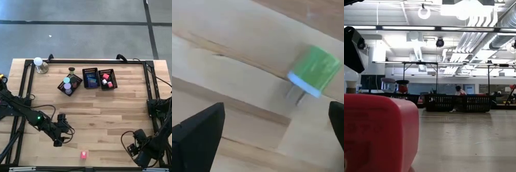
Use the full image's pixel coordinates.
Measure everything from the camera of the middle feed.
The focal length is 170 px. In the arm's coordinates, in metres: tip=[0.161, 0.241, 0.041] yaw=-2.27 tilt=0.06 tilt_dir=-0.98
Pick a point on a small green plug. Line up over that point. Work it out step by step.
Small green plug: at (315, 71)
Going straight down, the gripper lands at: (274, 80)
Gap right in the image ≈ 0.033 m
Gap up in the image ≈ 0.016 m
Image right, in the arm's axes = (cos(yaw), sin(yaw)) = (cos(-2.27), sin(-2.27)) = (-0.644, -0.765)
Image up, in the arm's axes = (-sin(yaw), cos(yaw)) = (0.765, -0.644)
Move = gap right · image right + gap up · image up = 0.033 · (-0.644, -0.765) + 0.016 · (0.765, -0.644) = (-0.009, -0.036) m
Goal = tip + move = (0.161, 0.241) + (-0.009, -0.036) = (0.152, 0.205) m
Distance to move = √((-0.009)² + (-0.036)²) = 0.037 m
Lined up before the move (within 0.02 m)? 0.037 ≥ 0.02, so no
